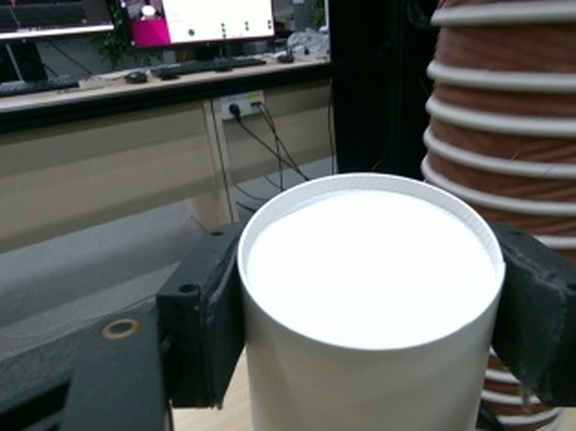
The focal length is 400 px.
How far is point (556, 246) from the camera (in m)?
0.144
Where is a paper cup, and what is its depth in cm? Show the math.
Location: (371, 270)
Opposite edges: (244, 307), (496, 307)
Span in pixels = 496 − 244 = 252 px
Physical span ≈ 4.9 cm
Distance from the camera = focal length × physical span / span in pixels = 400 × 4.9 / 252 = 7.8 cm
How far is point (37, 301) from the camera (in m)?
1.550
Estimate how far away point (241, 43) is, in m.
1.715
